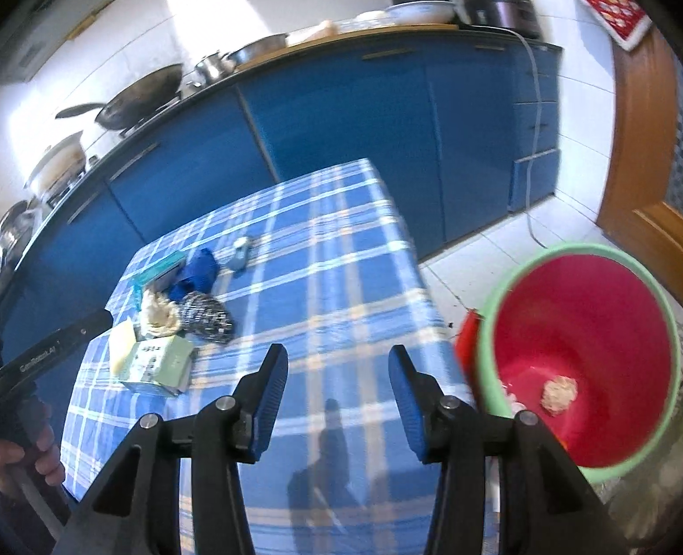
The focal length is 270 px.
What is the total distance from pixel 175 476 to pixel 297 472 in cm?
11.6

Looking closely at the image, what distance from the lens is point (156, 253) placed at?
0.463m

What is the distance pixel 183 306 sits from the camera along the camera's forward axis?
24.0 centimetres

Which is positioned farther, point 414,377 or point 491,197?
point 491,197

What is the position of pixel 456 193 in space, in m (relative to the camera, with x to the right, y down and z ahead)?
(0.392, -0.288, 0.836)

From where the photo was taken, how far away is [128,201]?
1.597 ft

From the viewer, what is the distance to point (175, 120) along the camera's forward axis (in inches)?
17.05

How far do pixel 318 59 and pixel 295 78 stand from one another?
0.234 ft

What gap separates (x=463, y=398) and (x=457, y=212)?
874 mm

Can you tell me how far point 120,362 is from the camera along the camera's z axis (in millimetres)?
244

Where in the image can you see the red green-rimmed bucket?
(580,343)

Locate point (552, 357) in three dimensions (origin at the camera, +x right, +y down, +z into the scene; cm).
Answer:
(34.7, 13.0, 33.1)

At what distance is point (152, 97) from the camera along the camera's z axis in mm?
494

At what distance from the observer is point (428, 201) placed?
0.818 meters

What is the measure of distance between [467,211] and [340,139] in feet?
1.850

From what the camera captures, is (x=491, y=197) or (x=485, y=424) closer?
(x=485, y=424)

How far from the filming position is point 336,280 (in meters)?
0.253

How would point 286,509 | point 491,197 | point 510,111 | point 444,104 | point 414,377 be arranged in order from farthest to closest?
point 491,197 > point 510,111 > point 444,104 > point 286,509 > point 414,377
